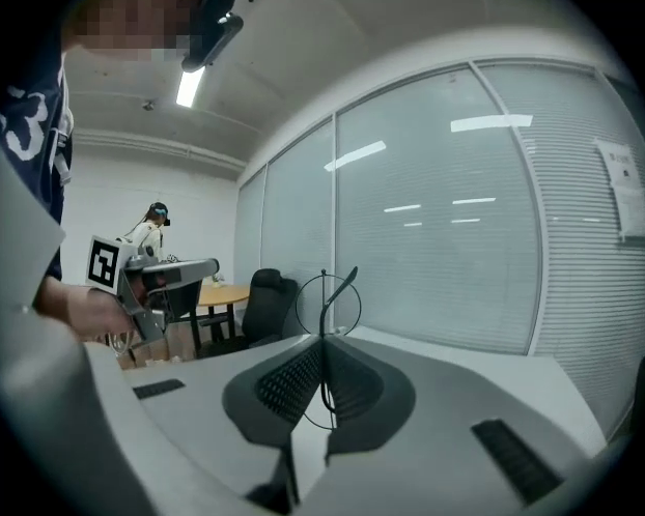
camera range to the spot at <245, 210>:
86.2 inches
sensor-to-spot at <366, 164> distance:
34.7 inches
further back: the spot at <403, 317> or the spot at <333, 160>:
the spot at <333, 160>
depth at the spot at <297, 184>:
52.5 inches
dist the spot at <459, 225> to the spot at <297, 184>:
49.4 inches
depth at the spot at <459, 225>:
22.0 inches
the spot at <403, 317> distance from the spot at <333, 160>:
44.5 inches
